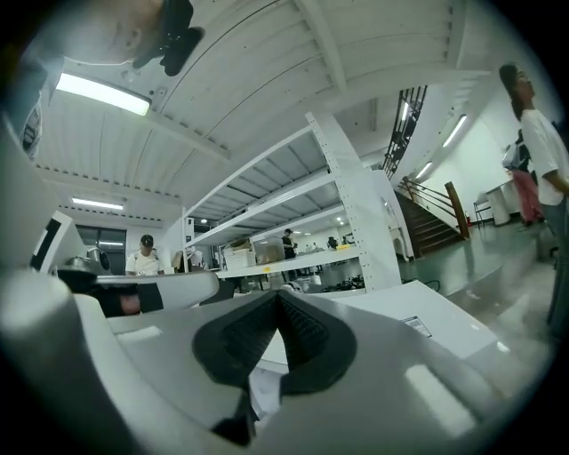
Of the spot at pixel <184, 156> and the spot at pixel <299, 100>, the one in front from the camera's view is the spot at pixel <299, 100>.
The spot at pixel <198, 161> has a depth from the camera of 2.0 m.
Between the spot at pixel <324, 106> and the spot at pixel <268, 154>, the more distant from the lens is the spot at pixel <324, 106>.
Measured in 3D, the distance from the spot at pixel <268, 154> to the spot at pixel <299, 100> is 1.2 m.
